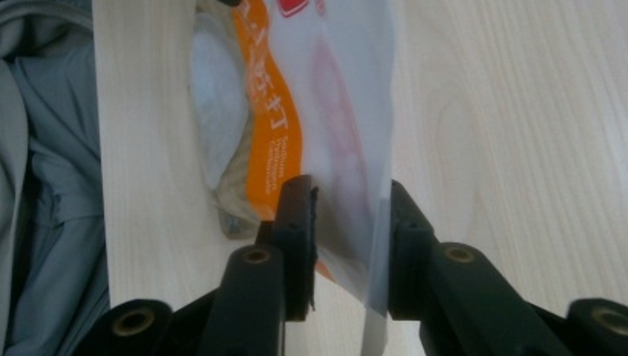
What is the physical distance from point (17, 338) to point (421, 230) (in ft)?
1.084

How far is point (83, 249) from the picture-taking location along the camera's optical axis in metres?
0.272

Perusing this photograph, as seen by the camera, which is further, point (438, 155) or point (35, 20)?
point (35, 20)

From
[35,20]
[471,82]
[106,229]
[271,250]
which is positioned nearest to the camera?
[271,250]

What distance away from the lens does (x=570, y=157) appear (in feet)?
0.798

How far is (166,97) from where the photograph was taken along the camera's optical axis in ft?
0.813

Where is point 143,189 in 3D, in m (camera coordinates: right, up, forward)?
(-0.123, -0.008, 0.236)

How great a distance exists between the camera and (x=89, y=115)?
0.306 metres

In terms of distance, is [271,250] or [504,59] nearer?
[271,250]

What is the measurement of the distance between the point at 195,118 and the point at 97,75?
8.4 cm

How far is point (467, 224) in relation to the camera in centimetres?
23.5

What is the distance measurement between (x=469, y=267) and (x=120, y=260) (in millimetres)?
234

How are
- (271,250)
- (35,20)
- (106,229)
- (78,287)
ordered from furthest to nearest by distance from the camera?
(35,20) > (78,287) > (106,229) > (271,250)

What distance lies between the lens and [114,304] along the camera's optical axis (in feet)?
0.730

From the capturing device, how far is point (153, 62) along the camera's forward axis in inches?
9.91

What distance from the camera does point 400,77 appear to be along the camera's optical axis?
252mm

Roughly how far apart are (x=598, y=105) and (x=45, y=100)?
466 mm

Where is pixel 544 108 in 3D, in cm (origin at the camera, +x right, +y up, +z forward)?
(17.2, 5.2, 24.9)

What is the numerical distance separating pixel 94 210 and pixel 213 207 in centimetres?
12.0

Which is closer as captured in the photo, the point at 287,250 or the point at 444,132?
the point at 287,250

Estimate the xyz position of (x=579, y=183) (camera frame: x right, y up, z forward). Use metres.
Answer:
(0.191, -0.004, 0.240)

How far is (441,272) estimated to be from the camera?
2.60 inches

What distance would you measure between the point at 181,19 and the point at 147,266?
0.188 m
